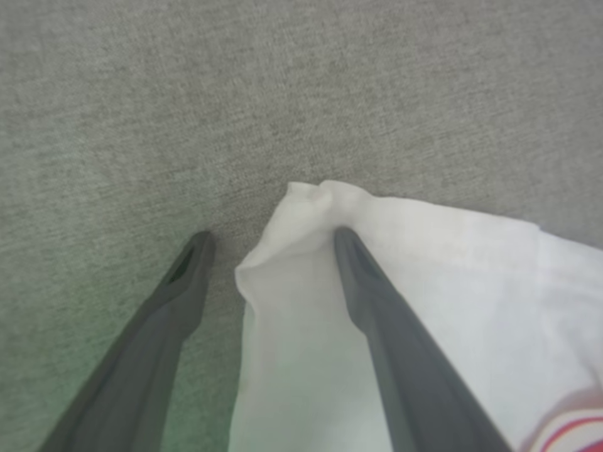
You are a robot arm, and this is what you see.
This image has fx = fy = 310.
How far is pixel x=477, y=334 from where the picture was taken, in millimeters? 111 mm
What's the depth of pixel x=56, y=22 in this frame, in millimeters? 81 mm
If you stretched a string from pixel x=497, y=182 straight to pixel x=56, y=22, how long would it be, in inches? 5.7 in
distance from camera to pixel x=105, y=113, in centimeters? 8.4 cm
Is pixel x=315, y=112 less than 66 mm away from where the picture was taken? No
